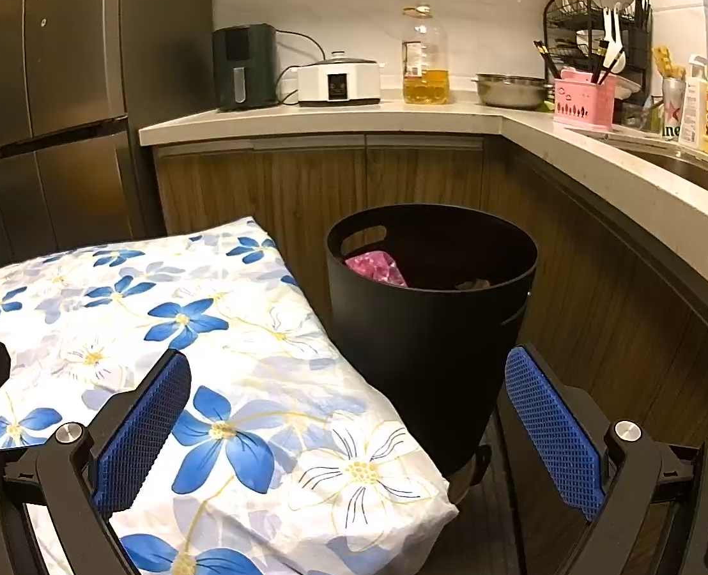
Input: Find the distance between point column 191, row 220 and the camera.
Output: 105.8 cm
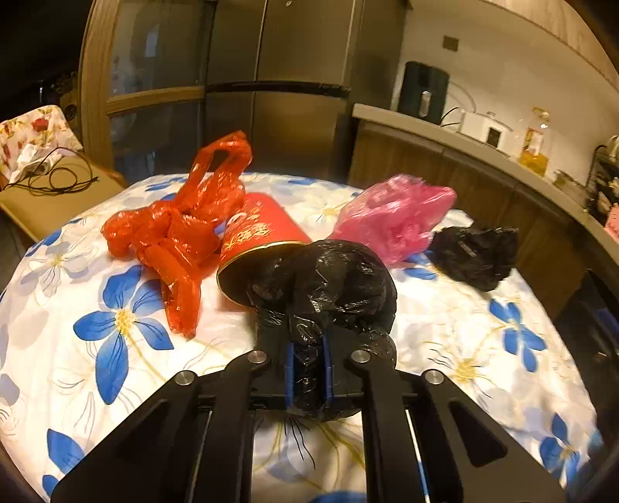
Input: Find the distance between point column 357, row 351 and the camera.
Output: 8.0 cm
